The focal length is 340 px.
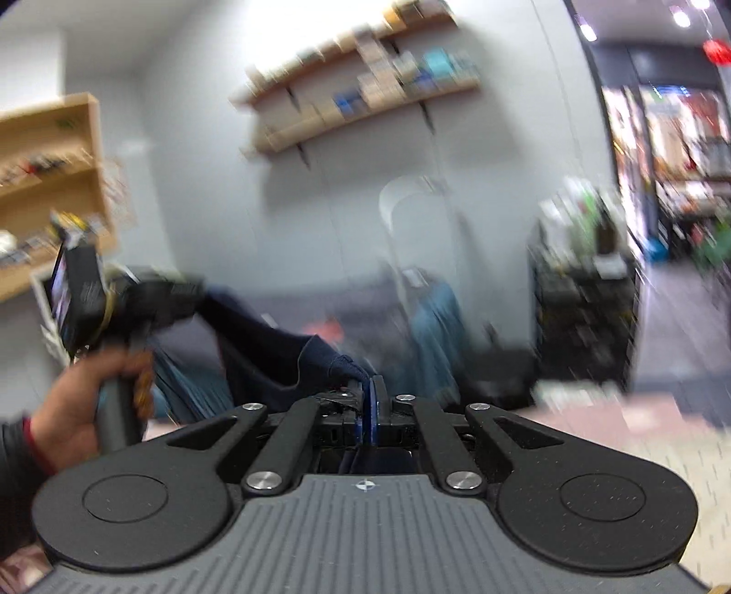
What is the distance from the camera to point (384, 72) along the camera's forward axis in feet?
3.989

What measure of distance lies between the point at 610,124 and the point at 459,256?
2.915 ft

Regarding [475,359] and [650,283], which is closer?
[475,359]

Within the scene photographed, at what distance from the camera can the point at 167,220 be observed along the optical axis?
2.382 metres

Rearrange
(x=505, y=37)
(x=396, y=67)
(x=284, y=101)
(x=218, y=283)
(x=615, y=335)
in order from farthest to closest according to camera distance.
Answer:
(x=218, y=283), (x=284, y=101), (x=396, y=67), (x=505, y=37), (x=615, y=335)

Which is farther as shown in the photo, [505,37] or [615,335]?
[505,37]

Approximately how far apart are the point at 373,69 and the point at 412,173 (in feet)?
1.662

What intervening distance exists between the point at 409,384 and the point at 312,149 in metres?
1.219

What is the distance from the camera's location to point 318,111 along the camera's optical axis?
145.4 centimetres

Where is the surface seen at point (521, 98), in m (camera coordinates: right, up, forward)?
(0.608, 0.795, 1.077)

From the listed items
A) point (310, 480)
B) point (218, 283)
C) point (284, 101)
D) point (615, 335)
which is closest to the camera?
point (310, 480)

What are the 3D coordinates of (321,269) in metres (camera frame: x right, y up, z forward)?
(-0.241, 0.157, 1.803)

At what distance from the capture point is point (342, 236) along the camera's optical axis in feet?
5.488

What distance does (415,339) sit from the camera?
3.314 ft

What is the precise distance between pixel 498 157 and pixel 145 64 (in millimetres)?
3027

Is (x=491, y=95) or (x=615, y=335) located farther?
(x=491, y=95)

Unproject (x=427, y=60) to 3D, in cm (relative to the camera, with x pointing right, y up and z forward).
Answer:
(25.2, 100.1, 116.5)

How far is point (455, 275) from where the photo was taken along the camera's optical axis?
1.470 meters

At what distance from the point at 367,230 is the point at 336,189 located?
9.97 inches

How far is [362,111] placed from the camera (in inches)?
51.66

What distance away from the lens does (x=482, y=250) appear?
1.373 meters

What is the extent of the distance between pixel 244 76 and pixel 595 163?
1.894m

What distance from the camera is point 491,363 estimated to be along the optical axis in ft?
3.845
